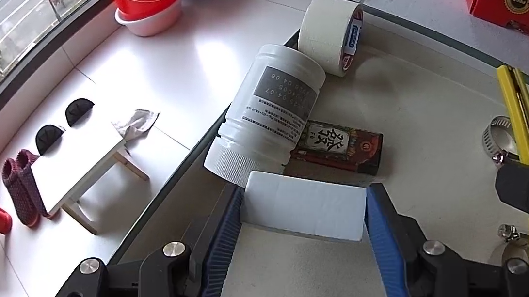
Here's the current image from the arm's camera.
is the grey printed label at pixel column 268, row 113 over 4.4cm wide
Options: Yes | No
No
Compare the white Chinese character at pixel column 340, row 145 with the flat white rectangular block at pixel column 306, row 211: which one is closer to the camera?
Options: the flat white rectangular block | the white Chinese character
the flat white rectangular block
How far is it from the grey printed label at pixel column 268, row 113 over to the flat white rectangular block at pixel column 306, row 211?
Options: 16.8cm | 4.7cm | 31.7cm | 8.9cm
4.7cm
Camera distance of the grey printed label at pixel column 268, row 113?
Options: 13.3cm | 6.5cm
13.3cm
